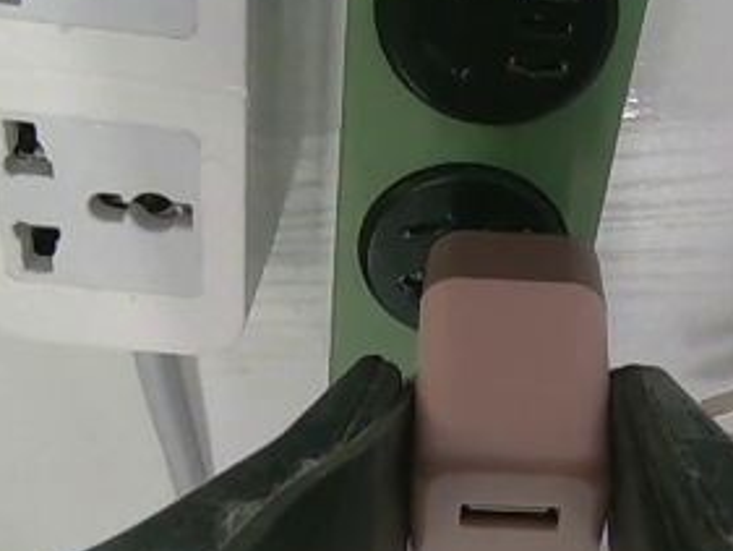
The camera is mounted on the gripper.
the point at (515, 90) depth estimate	15.8 cm
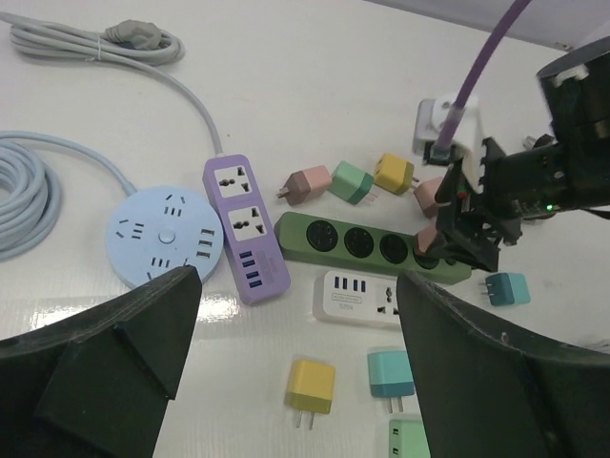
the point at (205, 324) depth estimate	36.9 cm
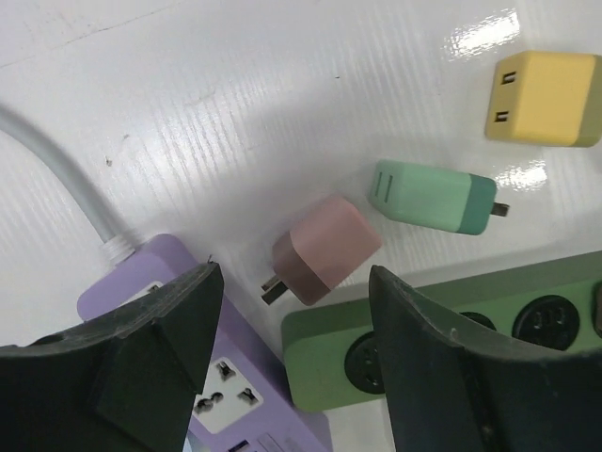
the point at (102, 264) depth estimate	19.2 cm
